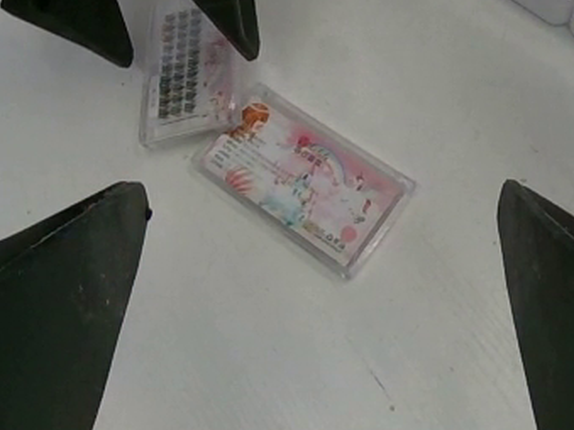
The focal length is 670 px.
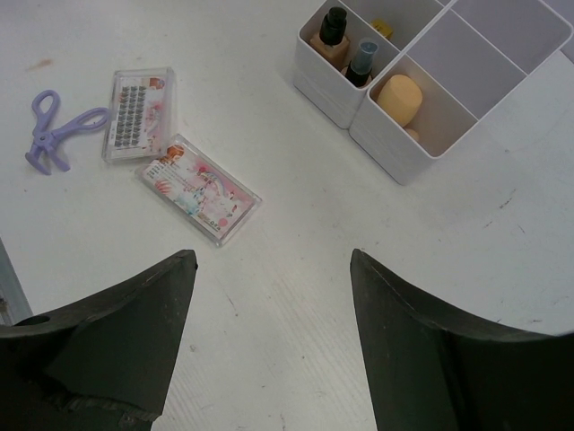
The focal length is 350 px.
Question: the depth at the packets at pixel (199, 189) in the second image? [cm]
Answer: about 34.9 cm

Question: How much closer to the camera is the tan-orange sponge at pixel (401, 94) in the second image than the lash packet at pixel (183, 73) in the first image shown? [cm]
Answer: 8.9 cm

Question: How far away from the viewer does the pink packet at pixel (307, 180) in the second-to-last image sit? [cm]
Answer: about 36.6 cm

